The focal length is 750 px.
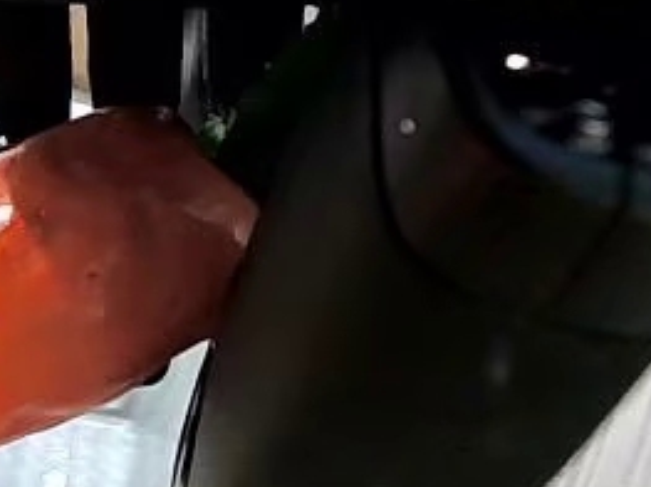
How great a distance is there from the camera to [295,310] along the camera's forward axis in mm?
70

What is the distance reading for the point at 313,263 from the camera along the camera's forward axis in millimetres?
68

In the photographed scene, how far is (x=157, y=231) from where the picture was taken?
8.4 centimetres

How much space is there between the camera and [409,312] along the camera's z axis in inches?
2.52

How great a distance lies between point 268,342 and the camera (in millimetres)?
74

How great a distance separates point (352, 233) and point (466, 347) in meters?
0.013

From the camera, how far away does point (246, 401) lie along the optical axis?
7.8cm

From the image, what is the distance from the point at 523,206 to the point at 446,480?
3.2 centimetres

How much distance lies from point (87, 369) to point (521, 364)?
0.046 meters

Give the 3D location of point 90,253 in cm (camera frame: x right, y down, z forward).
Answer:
(-2.6, 0.1, 8.2)

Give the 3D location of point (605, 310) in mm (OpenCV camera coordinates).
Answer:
(20, 5, 61)

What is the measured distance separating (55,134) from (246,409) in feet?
0.135

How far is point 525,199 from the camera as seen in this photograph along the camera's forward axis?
5.5 cm

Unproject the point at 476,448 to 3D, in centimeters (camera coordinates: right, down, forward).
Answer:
(1.3, 1.8, 7.2)

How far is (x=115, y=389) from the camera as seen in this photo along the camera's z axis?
86 millimetres

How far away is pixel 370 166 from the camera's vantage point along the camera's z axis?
6.2 centimetres
